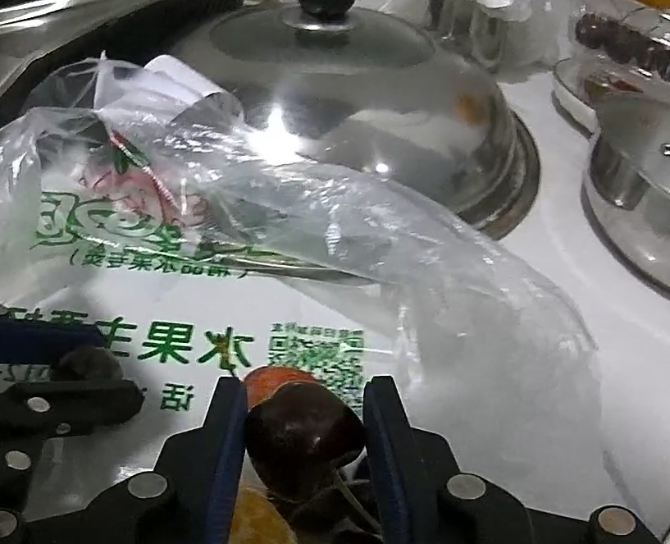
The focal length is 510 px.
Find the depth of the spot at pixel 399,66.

11.3 inches

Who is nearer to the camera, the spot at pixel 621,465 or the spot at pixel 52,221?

the spot at pixel 621,465

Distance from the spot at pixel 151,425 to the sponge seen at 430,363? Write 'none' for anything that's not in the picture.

none

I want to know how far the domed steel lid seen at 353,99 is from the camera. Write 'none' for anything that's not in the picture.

10.7 inches

